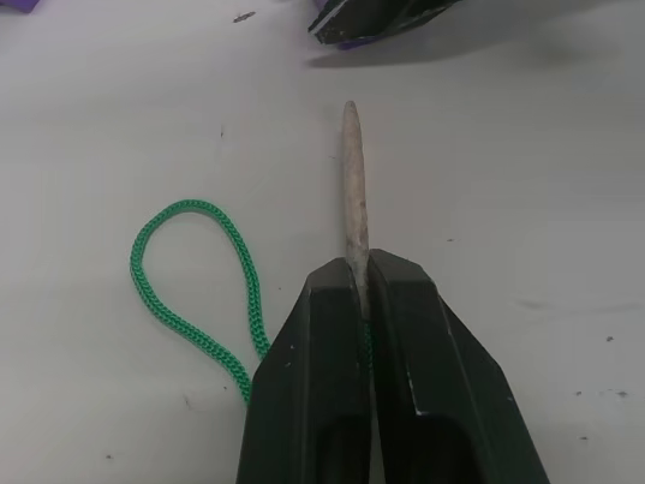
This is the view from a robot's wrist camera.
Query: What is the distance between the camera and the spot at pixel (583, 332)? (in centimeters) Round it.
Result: Looks like 9 cm.
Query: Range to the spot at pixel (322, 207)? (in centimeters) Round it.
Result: Maybe 11 cm.
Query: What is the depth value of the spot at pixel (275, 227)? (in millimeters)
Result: Estimated at 109 mm.
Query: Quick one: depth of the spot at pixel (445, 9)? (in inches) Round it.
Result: Somewhere near 5 in.
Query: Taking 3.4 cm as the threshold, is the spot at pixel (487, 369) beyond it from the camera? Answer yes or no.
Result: Yes.
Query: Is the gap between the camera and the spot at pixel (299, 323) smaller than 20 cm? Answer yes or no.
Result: Yes.
